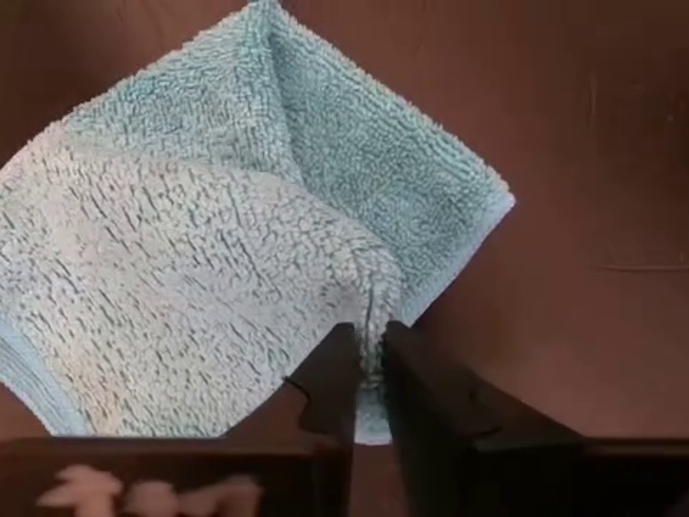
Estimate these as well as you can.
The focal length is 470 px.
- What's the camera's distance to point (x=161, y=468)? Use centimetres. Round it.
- 3 centimetres.
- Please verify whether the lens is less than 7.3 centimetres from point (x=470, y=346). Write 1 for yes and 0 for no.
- 0
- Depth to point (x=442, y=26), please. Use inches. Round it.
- 7 inches.
